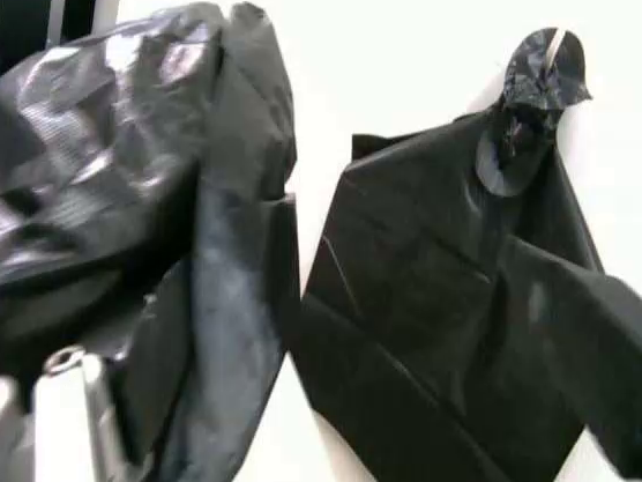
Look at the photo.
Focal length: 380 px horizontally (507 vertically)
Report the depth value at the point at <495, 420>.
36.9cm, roughly.
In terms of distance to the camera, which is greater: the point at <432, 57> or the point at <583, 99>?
My answer is the point at <432, 57>.
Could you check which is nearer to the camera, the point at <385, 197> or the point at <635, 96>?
Should be the point at <635, 96>.
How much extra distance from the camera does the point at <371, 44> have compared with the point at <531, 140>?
by 10.1cm
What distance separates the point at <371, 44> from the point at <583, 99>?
It comes to 22.8cm.
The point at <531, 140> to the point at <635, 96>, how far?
Close to 8.3cm.
